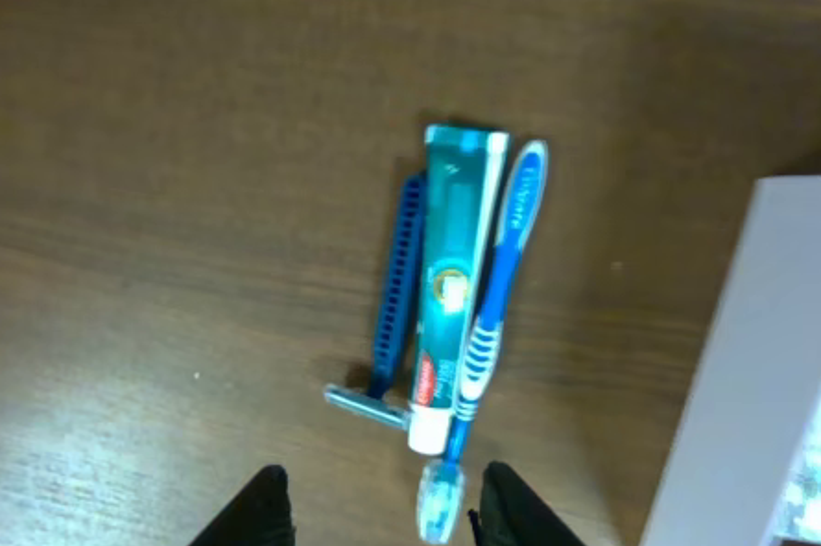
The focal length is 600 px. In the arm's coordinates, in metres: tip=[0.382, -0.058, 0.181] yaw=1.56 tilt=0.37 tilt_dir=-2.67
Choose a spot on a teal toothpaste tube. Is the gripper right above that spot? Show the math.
Teal toothpaste tube: pixel (465, 152)
Going straight down, the gripper lands at: (458, 311)
Offset right in the image ≈ 0.001 m
Offset up in the image ≈ 0.069 m
Image right, in the arm's axes = (cos(yaw), sin(yaw)) = (cos(1.56), sin(1.56)) = (0.011, 1.000)
Image up, in the arm's axes = (-sin(yaw), cos(yaw)) = (-1.000, 0.011)
Move = offset right * image right + offset up * image up = 0.001 * (0.011, 1.000) + 0.069 * (-1.000, 0.011) = (-0.069, 0.002) m
New position = tip + move = (0.382, -0.058) + (-0.069, 0.002) = (0.313, -0.056) m
Distance to move = sqrt((-0.069)^2 + 0.002^2) = 0.069 m
Lined up (within 0.02 m)? 0.069 >= 0.02, so no
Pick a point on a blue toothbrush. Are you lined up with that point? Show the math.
Blue toothbrush: pixel (440, 491)
Going straight down, the gripper lands at: (458, 311)
Offset right in the image ≈ -0.006 m
Offset up in the image ≈ -0.086 m
Image right, in the arm's axes = (cos(yaw), sin(yaw)) = (cos(1.56), sin(1.56)) = (0.011, 1.000)
Image up, in the arm's axes = (-sin(yaw), cos(yaw)) = (-1.000, 0.011)
Move = offset right * image right + offset up * image up = -0.006 * (0.011, 1.000) + (-0.086) * (-1.000, 0.011) = (0.086, -0.007) m
New position = tip + move = (0.382, -0.058) + (0.086, -0.007) = (0.468, -0.065) m
Distance to move = sqrt(0.086^2 + (-0.007)^2) = 0.086 m
Lined up (within 0.02 m)? 0.086 >= 0.02, so no
